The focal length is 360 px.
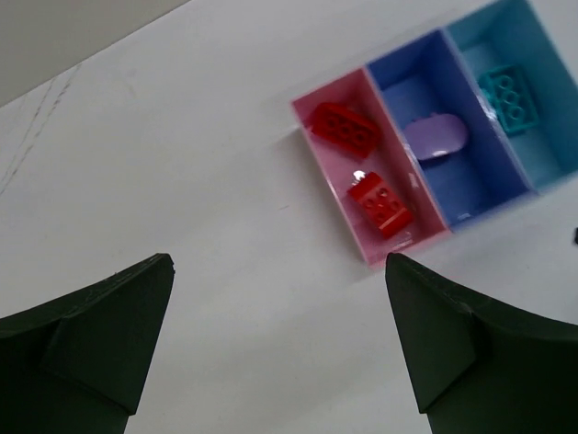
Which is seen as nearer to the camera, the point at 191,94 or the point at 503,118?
the point at 503,118

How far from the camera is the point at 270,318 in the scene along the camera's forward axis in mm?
383

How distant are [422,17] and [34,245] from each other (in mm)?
516

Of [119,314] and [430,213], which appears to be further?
[430,213]

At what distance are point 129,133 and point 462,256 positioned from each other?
39.5cm

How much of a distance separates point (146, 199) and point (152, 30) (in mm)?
202

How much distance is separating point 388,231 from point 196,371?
9.99 inches

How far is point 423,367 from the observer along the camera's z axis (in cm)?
10.7

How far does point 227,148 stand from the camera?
1.329 feet

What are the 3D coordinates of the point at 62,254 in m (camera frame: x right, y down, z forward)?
(-0.268, 0.044, 0.420)

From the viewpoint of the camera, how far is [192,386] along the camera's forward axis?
1.271ft

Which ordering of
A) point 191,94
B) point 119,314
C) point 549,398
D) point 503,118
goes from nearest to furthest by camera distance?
point 549,398
point 119,314
point 503,118
point 191,94

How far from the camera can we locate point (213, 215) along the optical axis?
0.401 metres

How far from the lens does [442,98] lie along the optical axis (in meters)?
0.363

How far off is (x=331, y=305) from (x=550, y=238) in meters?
0.230

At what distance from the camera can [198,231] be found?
401 mm

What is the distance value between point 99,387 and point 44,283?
15.95 inches

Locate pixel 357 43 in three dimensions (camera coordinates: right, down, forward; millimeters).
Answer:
(76, -191, 397)

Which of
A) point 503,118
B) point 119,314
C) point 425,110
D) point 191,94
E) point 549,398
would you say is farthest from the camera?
point 191,94

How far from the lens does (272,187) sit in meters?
0.395

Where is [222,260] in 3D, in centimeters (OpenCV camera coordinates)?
(-7.3, 4.8, 39.5)

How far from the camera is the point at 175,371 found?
39.1 cm
